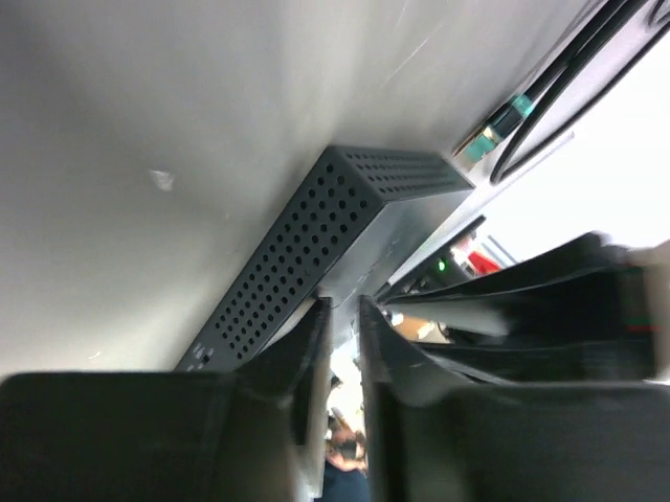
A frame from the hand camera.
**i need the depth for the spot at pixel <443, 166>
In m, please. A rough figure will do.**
0.19

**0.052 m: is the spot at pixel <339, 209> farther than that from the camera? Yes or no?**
Yes.

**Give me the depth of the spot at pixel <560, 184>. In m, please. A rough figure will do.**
0.69

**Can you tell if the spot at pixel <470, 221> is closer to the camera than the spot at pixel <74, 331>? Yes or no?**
No.

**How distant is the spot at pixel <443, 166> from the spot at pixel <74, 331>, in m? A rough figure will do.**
0.15

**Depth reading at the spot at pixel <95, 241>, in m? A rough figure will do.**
0.08

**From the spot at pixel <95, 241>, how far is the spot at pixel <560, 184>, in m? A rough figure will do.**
0.75

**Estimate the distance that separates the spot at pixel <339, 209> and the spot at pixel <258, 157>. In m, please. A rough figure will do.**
0.03

